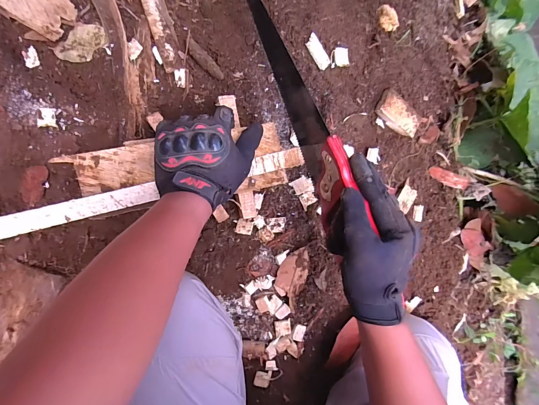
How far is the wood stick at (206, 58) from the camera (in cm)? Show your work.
Edge pixels: (188, 40), (223, 79)
Actual size ≈ 8.1 cm
Size in pixels = √((223 - 188)² + (79 - 40)²) = 52 px
Focal length ≈ 300 px
Depth = focal length · actual size / size in pixels = 300 · 8.1 / 52 = 46.7 cm
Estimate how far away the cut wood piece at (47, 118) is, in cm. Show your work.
Edge pixels: (36, 119), (56, 119)
Actual size ≈ 2.9 cm
Size in pixels = 56 - 36 = 20 px
Depth = focal length · actual size / size in pixels = 300 · 2.9 / 20 = 43.5 cm
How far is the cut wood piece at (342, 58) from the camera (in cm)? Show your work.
Edge pixels: (341, 47), (341, 67)
Actual size ≈ 3.6 cm
Size in pixels = 67 - 47 = 20 px
Depth = focal length · actual size / size in pixels = 300 · 3.6 / 20 = 54.0 cm
